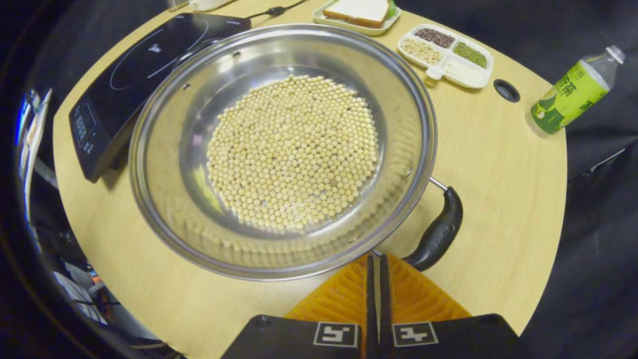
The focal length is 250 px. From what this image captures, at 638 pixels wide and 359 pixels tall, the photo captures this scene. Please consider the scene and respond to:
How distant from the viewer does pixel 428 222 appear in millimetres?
216

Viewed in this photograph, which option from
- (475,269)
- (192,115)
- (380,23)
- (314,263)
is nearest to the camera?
(314,263)

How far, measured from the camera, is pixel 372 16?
31.5cm

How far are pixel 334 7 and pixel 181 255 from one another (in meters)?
0.456

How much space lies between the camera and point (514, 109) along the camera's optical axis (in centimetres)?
27.3

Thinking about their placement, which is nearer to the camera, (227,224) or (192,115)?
(227,224)

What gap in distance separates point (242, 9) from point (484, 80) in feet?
1.789

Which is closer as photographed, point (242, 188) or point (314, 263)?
point (314, 263)

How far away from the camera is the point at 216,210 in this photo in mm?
207

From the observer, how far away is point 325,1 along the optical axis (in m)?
0.412

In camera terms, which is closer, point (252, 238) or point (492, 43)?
point (252, 238)

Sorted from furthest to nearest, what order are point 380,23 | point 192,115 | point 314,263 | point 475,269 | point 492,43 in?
point 492,43 → point 380,23 → point 192,115 → point 475,269 → point 314,263

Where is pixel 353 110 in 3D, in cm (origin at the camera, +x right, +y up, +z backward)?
(3.4, 8.0, -23.5)

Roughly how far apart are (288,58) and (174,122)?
5.82 inches

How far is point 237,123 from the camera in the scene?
240 millimetres

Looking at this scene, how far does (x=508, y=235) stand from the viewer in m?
0.199

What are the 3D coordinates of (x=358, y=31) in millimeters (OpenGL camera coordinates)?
(52, 283, -333)

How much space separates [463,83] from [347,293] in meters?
0.343

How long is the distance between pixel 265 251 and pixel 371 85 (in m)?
0.200

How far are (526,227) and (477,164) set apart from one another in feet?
0.363

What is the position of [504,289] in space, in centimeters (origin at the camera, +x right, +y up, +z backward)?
(18.6, -14.2, -17.5)

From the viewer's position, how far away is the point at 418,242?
0.683 ft

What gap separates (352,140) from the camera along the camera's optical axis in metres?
0.227
